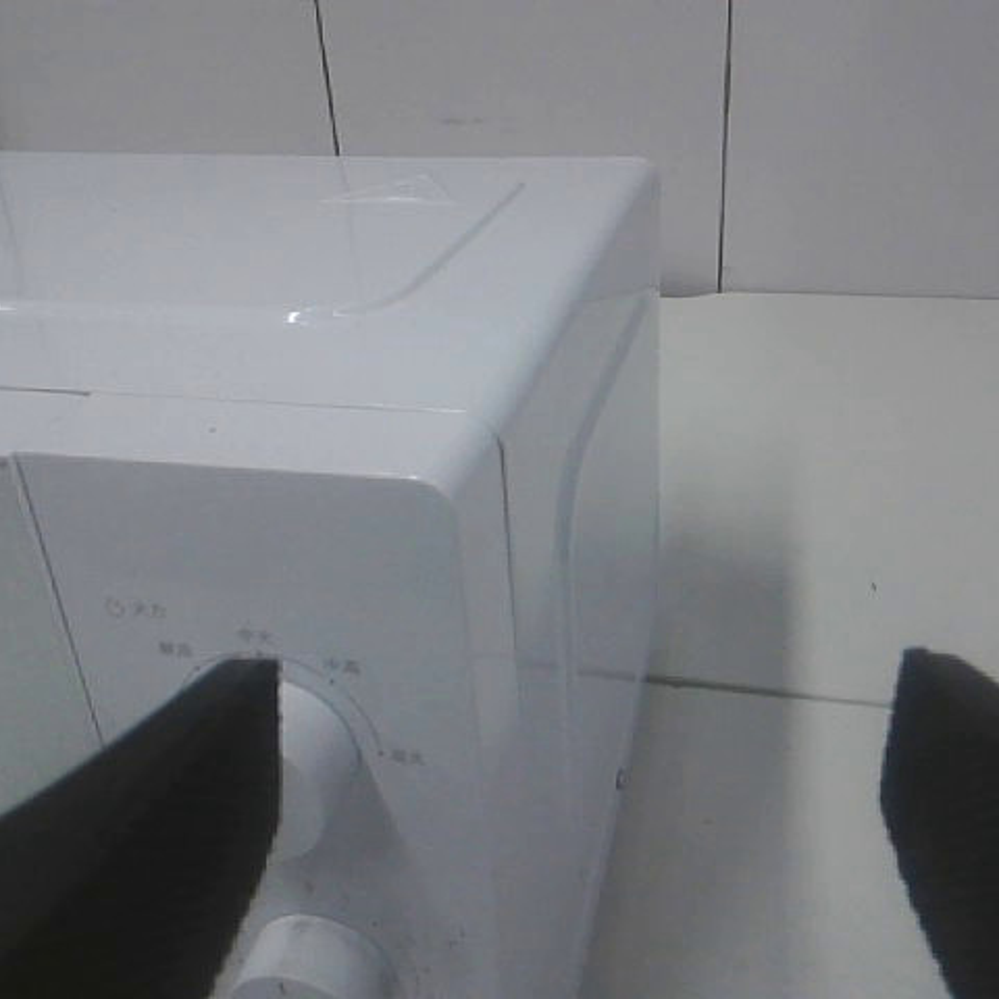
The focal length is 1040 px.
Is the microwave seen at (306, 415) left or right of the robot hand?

left

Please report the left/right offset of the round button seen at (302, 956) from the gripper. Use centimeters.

6.5 to the left

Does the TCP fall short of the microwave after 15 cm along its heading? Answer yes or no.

no

